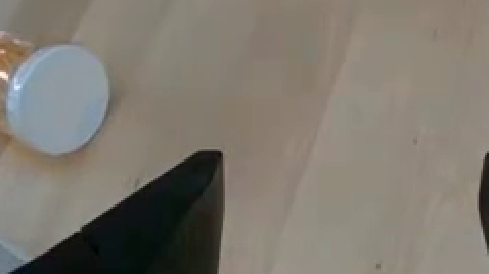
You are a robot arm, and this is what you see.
The depth of the white cap near (x=60, y=93) is 27.0 centimeters.
Edge to edge, the white cap near (x=60, y=93) spans 4.2 centimeters.
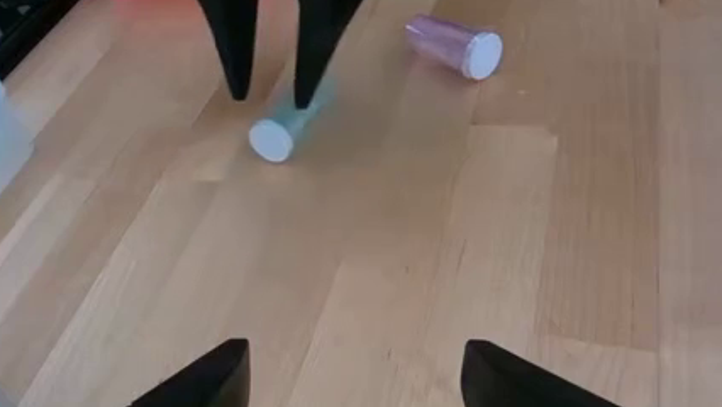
The depth of the pink bottle near (x=466, y=50) is 33.4 centimeters.
Edge to edge, the pink bottle near (x=466, y=50) spans 2.4 centimeters.
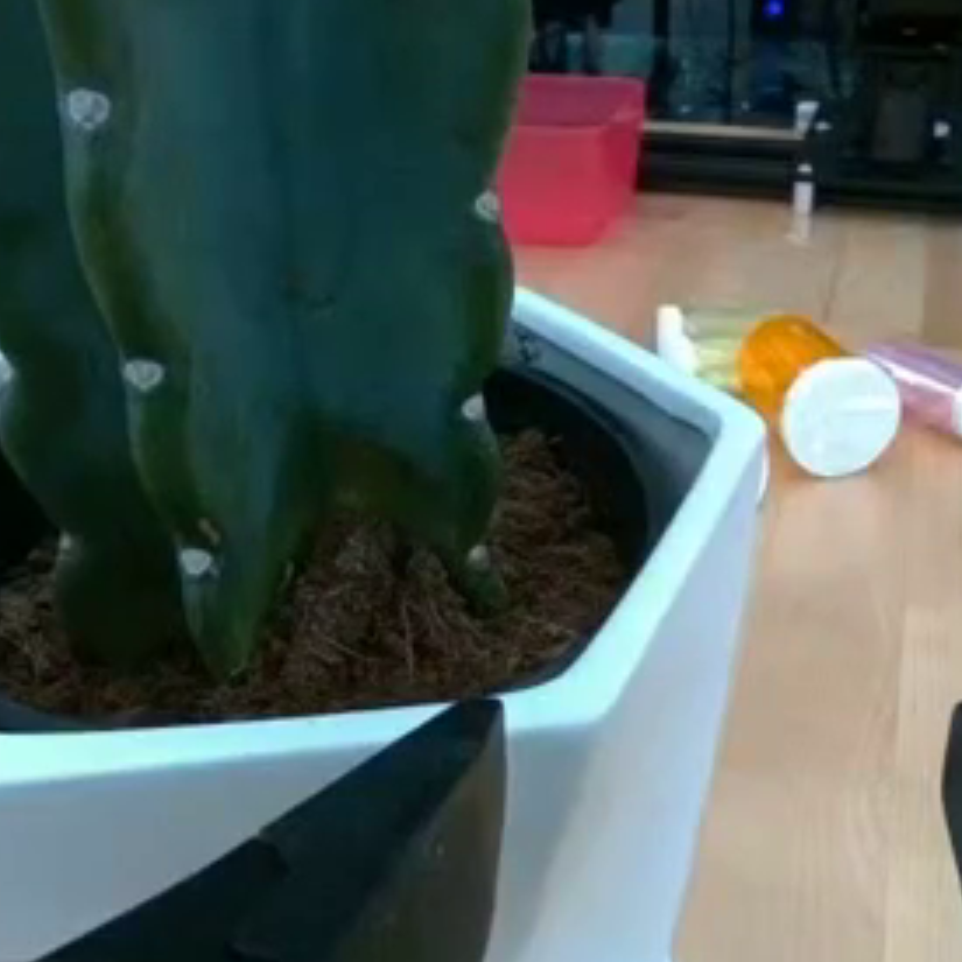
The depth of the white pot near (x=36, y=827) is 11.0 centimeters.
